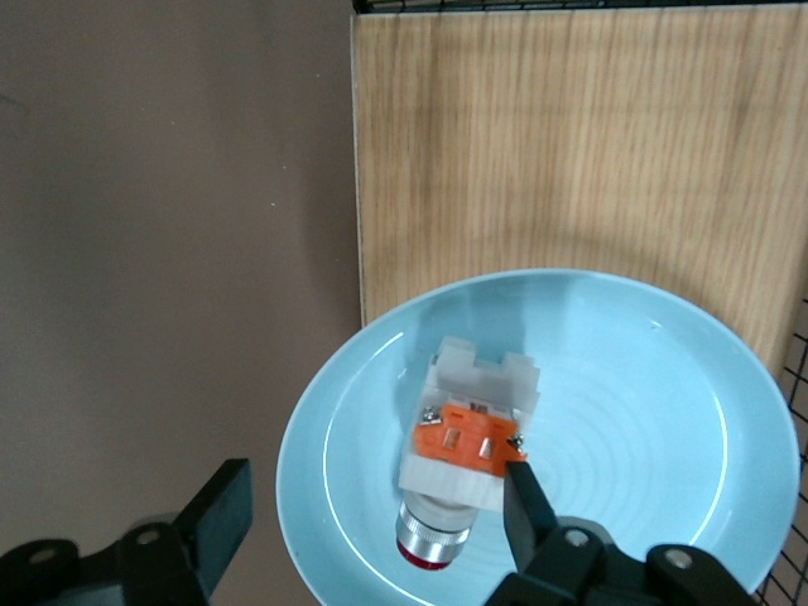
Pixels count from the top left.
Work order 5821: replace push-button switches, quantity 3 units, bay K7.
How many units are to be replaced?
3 units
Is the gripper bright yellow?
No, it's black.
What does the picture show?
A black two-fingered gripper is over a plate holding a push-button switch part, next to a wood-grain board on a brownish-grey surface.
How far off is the button near 466,445 from the hand's fingertips?
About 0.035 m.
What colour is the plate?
The plate is light blue.
